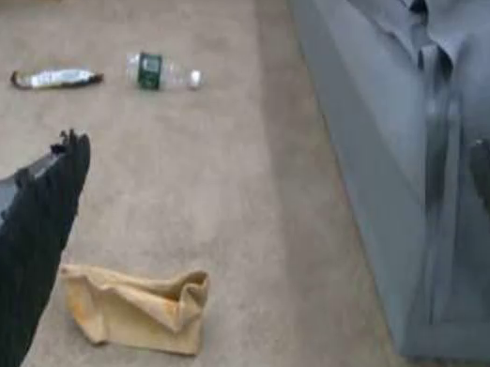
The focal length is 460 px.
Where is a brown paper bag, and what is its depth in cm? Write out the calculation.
Position in the image: (118, 308)
Edge pixels: (69, 306), (202, 313)
Span in the image = √((202 - 69)² + (313 - 306)²) = 133 px
Real span ≈ 16.6 cm
Depth = focal length · real span / span in the image = 460 · 16.6 / 133 = 57.4 cm
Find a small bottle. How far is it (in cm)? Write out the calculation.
Position in the image: (153, 73)
Edge pixels: (126, 71), (199, 71)
Span in the image = 199 - 126 = 73 px
Real span ≈ 17.6 cm
Depth = focal length · real span / span in the image = 460 · 17.6 / 73 = 110.9 cm
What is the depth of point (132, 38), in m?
1.353
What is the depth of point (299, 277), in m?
0.686
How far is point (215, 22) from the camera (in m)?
1.530
